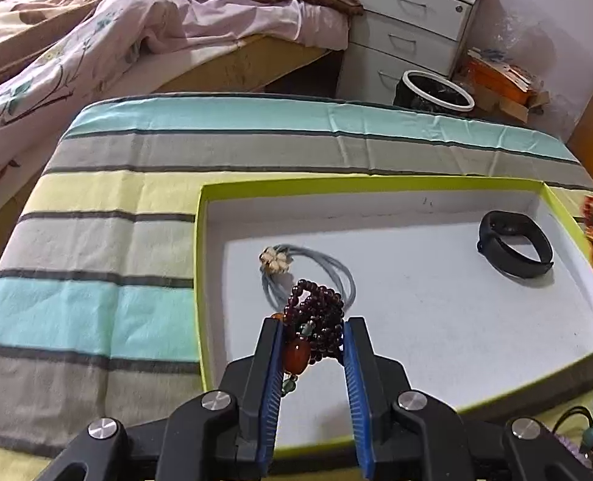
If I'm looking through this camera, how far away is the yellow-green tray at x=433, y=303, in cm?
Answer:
21.4 cm from the camera.
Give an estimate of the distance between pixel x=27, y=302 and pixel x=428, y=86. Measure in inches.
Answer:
Straight line: 48.5 in.
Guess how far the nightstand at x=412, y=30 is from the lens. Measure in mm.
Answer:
Roughly 1062 mm.
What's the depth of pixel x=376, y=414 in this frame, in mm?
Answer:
Estimated at 71 mm.
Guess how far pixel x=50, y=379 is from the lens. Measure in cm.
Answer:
The camera is 14.9 cm from pixel x=50, y=379.
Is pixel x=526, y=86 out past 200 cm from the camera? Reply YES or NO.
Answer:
NO
